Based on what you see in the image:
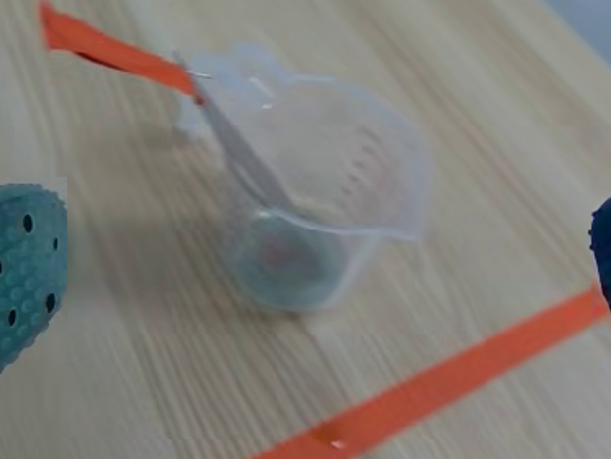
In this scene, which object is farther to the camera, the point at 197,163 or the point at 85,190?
the point at 197,163

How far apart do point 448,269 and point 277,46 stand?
7.93 inches

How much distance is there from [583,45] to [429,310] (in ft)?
1.180

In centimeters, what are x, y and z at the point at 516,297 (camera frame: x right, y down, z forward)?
(12.2, 4.0, 36.2)

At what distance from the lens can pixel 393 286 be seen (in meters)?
0.348

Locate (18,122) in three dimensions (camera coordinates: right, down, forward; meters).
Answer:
(-0.152, -0.058, 0.361)

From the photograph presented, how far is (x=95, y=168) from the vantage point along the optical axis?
353 mm

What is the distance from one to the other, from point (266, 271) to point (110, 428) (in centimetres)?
9.0

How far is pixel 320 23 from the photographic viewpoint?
1.571ft

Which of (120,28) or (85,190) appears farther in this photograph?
(120,28)

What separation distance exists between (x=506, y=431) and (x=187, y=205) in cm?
20.0

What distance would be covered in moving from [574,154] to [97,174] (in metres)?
0.327

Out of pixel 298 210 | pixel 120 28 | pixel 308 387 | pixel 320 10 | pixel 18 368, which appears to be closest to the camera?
pixel 18 368

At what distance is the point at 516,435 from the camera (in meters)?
0.309

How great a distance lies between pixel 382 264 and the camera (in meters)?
0.356

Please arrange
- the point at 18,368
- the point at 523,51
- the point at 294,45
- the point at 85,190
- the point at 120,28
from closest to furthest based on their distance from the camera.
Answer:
1. the point at 18,368
2. the point at 85,190
3. the point at 120,28
4. the point at 294,45
5. the point at 523,51

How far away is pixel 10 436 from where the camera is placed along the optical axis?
26.5cm

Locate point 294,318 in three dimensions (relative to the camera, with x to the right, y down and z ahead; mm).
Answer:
(-5, 44, 322)

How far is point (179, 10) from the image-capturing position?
0.449m

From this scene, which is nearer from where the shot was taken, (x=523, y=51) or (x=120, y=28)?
(x=120, y=28)

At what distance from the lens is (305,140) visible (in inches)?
12.84

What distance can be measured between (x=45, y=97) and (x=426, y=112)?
241 mm

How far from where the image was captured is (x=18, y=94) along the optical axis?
37.2 centimetres
